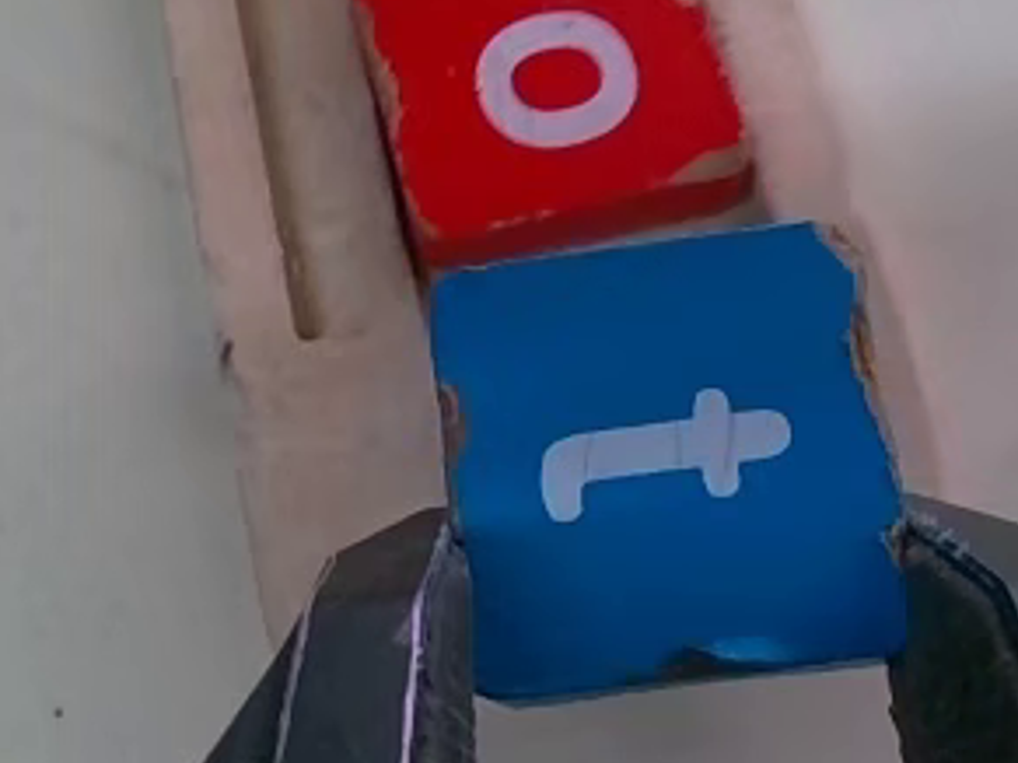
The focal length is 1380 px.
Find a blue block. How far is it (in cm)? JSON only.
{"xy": [676, 477], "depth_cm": 9.4}
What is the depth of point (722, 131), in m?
0.123
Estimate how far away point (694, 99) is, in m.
0.124
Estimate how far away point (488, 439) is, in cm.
9.7
